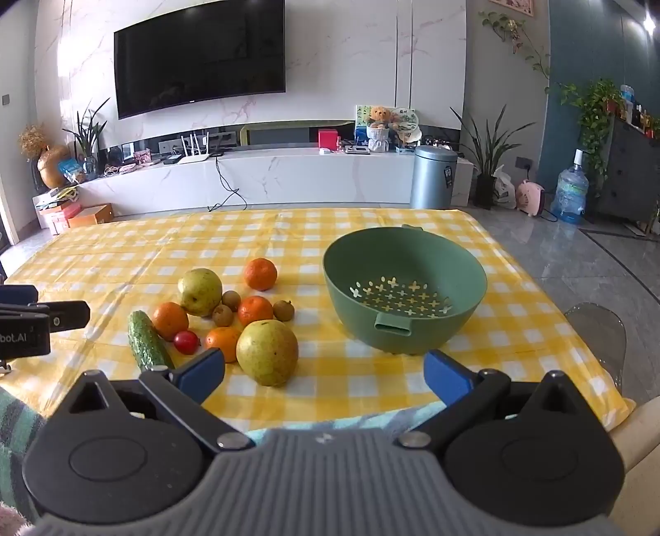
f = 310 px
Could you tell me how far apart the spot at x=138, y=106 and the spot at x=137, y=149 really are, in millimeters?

approx. 382 mm

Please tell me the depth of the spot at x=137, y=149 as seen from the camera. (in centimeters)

approx. 188.2 cm

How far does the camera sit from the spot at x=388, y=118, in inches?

approx. 70.3 in

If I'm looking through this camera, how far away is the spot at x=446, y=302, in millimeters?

approx. 411 mm

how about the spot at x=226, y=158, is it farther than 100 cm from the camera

yes

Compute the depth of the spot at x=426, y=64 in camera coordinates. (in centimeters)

approx. 161.5 cm

